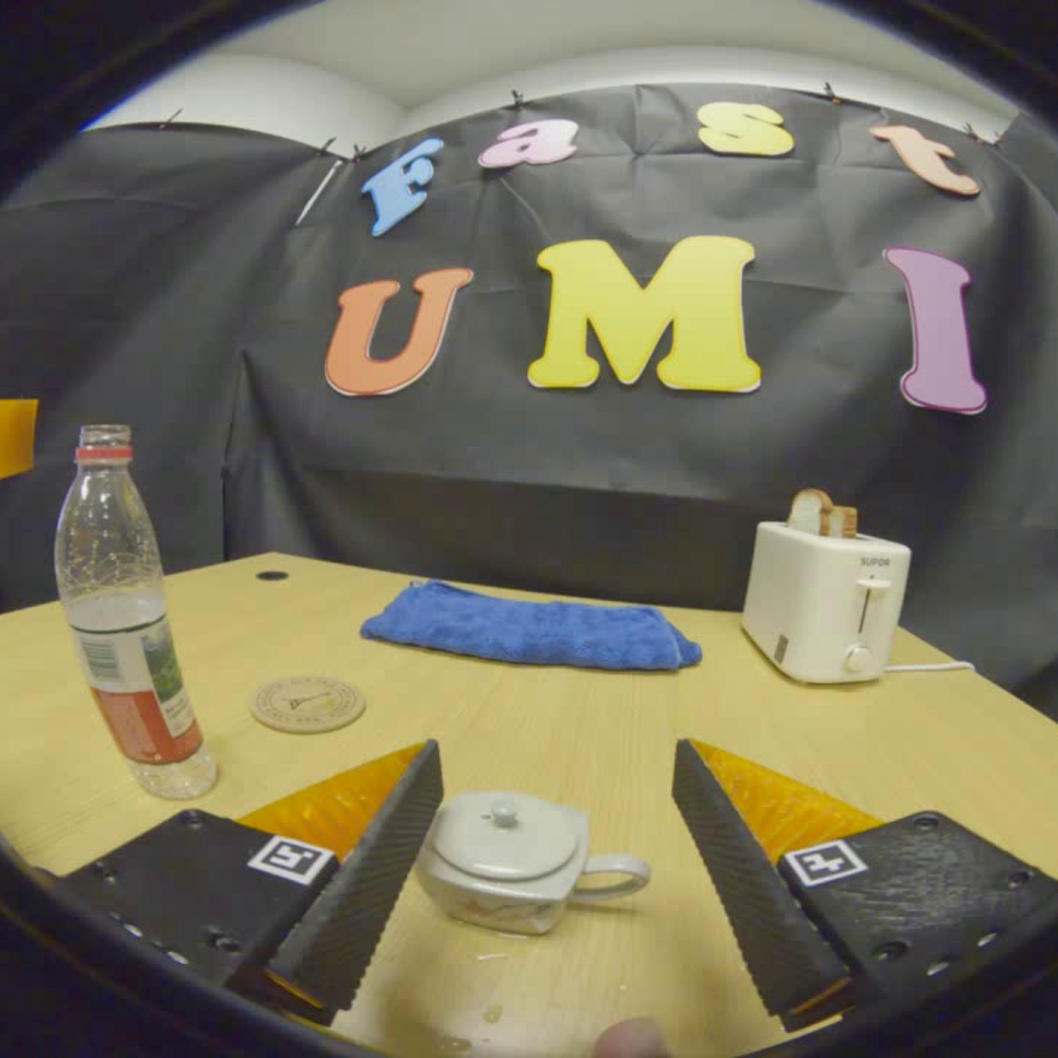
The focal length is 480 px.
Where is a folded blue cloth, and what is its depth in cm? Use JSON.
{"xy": [532, 631], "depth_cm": 50.5}
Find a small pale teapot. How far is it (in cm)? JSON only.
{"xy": [515, 866], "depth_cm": 12.3}
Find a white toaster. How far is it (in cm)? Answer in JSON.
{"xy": [826, 600], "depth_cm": 41.9}
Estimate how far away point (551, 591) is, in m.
0.826
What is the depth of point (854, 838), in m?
0.069
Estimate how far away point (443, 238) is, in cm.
81.7
